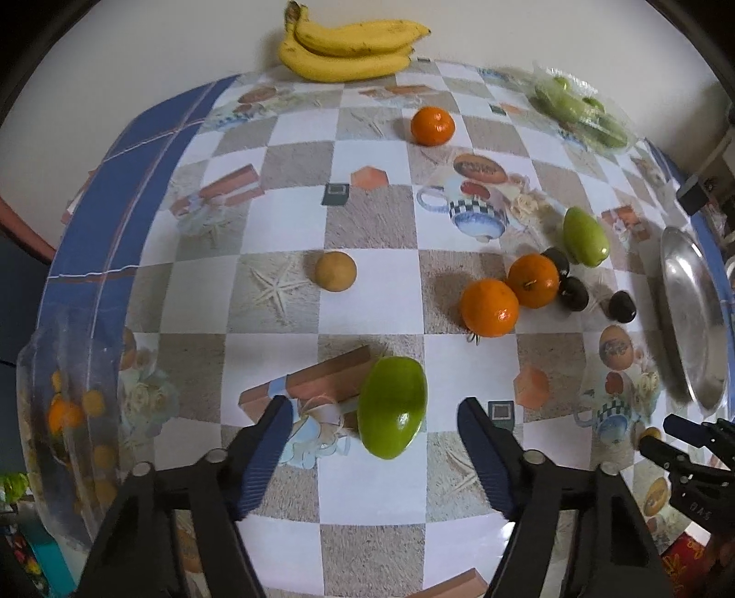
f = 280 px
> What's the distance to the smooth green oblong fruit @ column 391, row 406 from the camera position? Tell me briefly.
Close to 13.4 cm.
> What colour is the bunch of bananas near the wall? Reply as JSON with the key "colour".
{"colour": "yellow"}
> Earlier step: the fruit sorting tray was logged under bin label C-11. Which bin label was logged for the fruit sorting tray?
Bin label C-11
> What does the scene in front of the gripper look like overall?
A table with a checked, printed cover holds scattered fruit, including bananas at the back, orange citrus fruits, green fruits and small dark ones. A shiny metal dish sits at the right and a clear plastic container with fruit at the left. Dark gripper fingers reach in from the bottom, and part of another black gripper shows at the right edge.
> How far off is pixel column 473, row 186 from whoever took this picture? Tell me briefly.
Estimated at 21.2 cm.
